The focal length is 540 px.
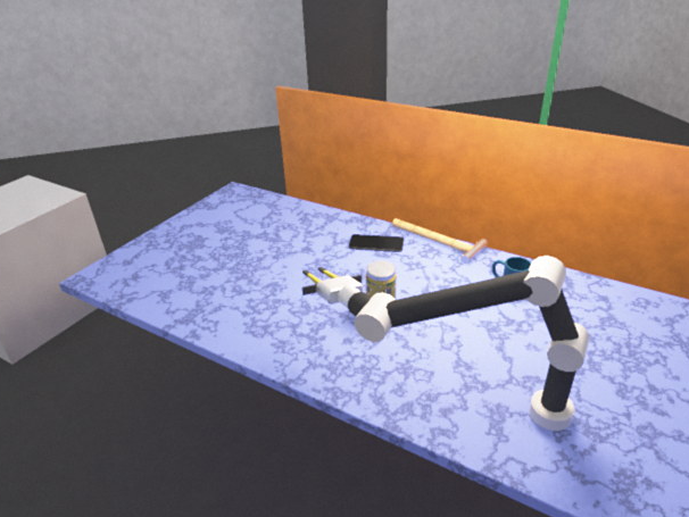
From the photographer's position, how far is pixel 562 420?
1.00 m

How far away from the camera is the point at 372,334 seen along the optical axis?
92.6 cm

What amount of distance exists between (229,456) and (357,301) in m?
1.10

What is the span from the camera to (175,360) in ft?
7.21

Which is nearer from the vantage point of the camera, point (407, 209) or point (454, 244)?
point (454, 244)

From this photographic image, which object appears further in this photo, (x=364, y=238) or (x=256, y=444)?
(x=256, y=444)

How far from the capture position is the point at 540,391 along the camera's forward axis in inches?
41.76

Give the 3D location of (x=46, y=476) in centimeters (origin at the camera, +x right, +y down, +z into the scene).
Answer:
(-98.2, 71.8, 176.5)

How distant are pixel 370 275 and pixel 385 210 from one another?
0.89 m

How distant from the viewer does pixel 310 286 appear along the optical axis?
1.06 metres

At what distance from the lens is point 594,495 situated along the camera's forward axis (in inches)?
35.79

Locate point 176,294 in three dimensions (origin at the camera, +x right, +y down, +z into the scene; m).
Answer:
(-0.446, 0.097, 1.429)

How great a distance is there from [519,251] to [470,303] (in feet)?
3.50

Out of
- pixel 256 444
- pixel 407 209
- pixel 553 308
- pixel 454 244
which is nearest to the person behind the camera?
pixel 553 308

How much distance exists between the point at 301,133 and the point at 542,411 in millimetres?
1473

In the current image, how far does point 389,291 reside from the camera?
4.137 feet

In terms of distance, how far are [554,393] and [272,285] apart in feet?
2.50

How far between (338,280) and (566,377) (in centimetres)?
46.0

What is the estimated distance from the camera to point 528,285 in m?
0.89

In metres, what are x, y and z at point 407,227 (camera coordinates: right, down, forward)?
(0.193, -0.094, 1.641)

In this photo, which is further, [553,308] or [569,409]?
[569,409]

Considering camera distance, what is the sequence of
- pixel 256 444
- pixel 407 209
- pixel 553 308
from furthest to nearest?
pixel 407 209 → pixel 256 444 → pixel 553 308

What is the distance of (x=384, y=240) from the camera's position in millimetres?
1605
